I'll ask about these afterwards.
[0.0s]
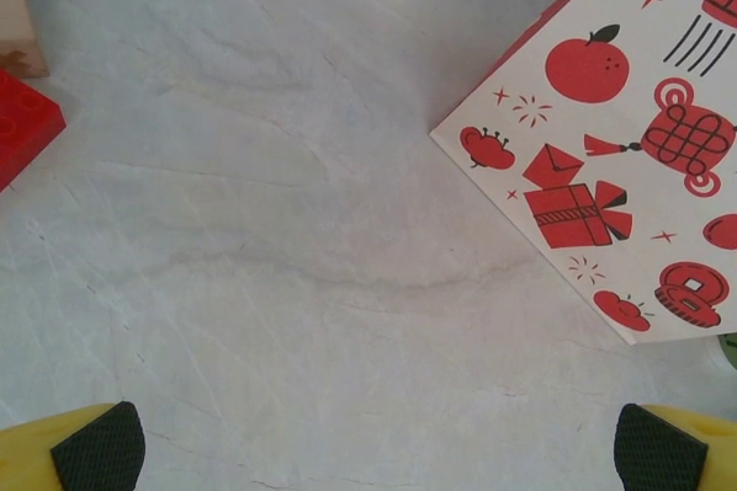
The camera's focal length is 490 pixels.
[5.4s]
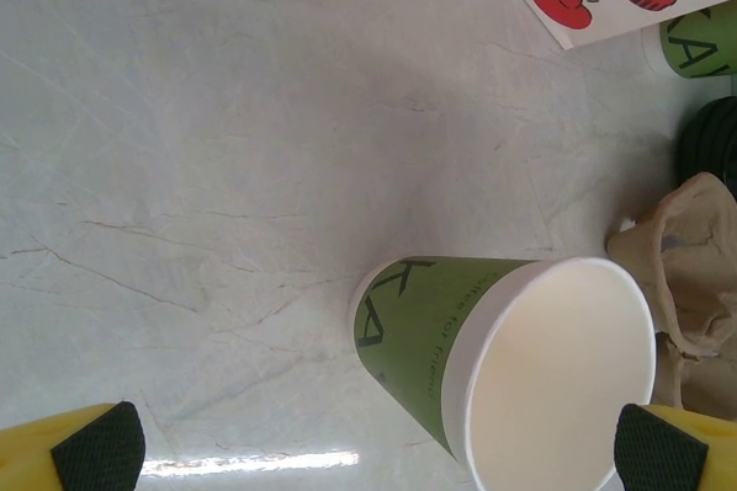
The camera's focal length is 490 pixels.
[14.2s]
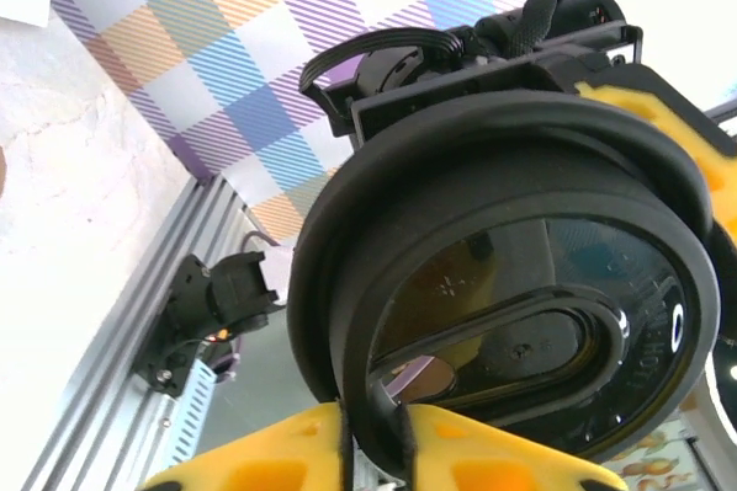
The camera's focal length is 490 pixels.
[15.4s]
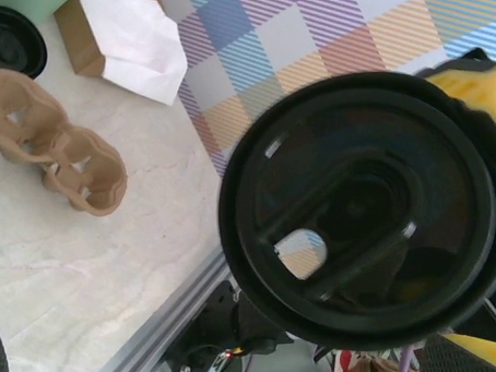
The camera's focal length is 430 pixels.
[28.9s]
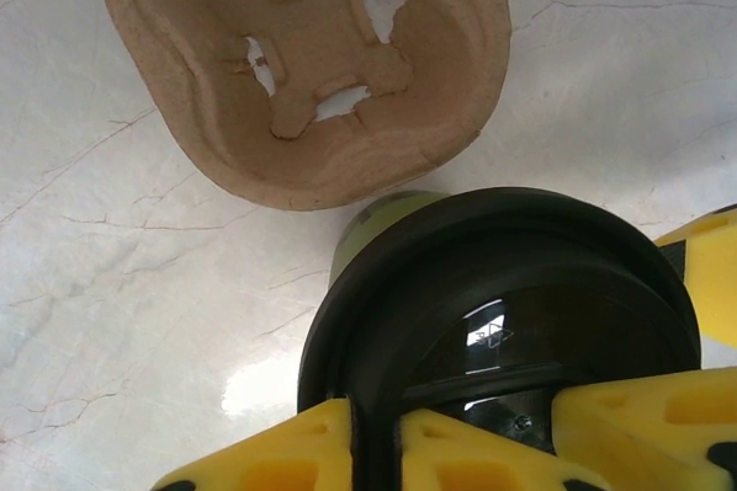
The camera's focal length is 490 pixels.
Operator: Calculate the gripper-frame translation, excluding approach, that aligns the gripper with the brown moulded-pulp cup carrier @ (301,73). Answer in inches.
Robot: Move the gripper 1.1 inches to the left and 2.0 inches up.
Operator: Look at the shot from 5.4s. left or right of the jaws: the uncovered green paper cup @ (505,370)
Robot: I'm going with right.
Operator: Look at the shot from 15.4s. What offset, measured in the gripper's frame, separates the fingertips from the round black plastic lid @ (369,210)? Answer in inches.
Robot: The fingertips need to go 2.0 inches to the right, 0.3 inches up and 2.0 inches forward.
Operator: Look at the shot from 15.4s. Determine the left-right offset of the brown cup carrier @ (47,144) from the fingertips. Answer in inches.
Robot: Close to 7.2 inches to the left.
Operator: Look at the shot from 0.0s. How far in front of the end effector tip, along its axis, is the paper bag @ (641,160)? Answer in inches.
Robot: Looks like 7.0 inches.
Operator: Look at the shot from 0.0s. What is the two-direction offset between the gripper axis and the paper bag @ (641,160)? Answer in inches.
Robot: 5.5 inches to the right and 0.1 inches up, roughly.
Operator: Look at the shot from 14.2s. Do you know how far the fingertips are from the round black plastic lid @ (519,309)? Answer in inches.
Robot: roughly 1.4 inches
